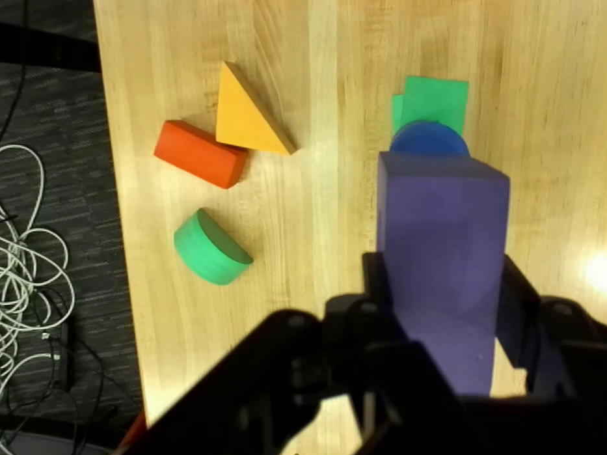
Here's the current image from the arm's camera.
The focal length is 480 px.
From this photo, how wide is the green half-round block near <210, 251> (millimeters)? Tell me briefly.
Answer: The green half-round block near <210, 251>: about 52 mm.
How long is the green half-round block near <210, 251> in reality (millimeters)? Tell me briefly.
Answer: close to 76 mm
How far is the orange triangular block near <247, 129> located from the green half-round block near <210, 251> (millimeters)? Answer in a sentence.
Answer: They're about 126 mm apart.
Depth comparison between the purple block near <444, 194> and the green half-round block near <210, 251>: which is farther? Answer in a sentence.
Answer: That's the green half-round block.
